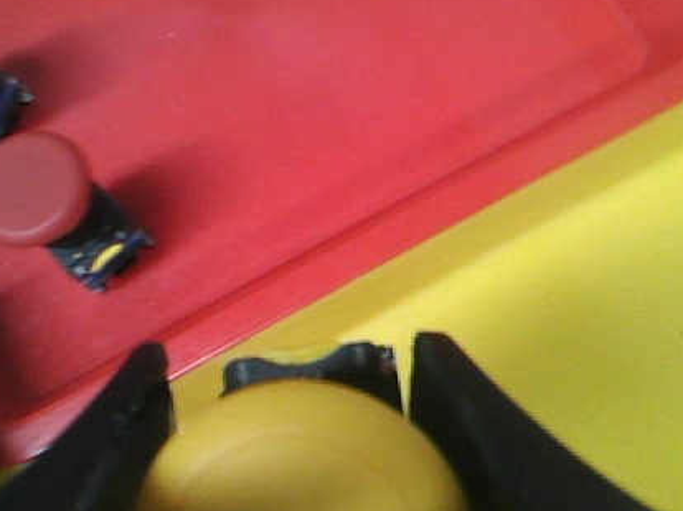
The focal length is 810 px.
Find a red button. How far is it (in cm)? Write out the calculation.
Position in the image: (32, 198)
Edges: (32, 132), (32, 244)
Size in pixels = 244 − 132 = 112 px
Physical size ≈ 3.6 cm
Distance = focal length × physical size ÷ size in pixels = 810 × 3.6 ÷ 112 = 26.0 cm
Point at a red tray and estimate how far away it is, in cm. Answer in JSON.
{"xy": [314, 27], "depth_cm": 35.0}
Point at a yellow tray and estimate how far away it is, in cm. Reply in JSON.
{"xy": [632, 294], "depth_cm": 30.0}
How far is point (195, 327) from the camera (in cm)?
28.2
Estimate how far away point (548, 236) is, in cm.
31.0
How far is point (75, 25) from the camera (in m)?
0.36
